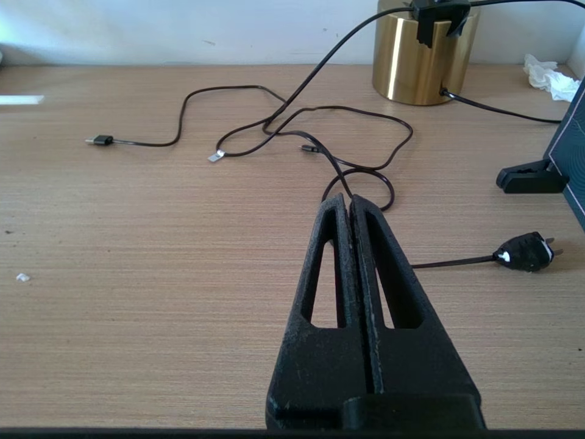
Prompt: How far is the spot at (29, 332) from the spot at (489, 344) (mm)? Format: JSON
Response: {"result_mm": 344}

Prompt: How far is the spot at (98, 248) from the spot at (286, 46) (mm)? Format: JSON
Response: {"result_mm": 377}

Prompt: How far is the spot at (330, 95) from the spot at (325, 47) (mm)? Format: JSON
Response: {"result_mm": 94}

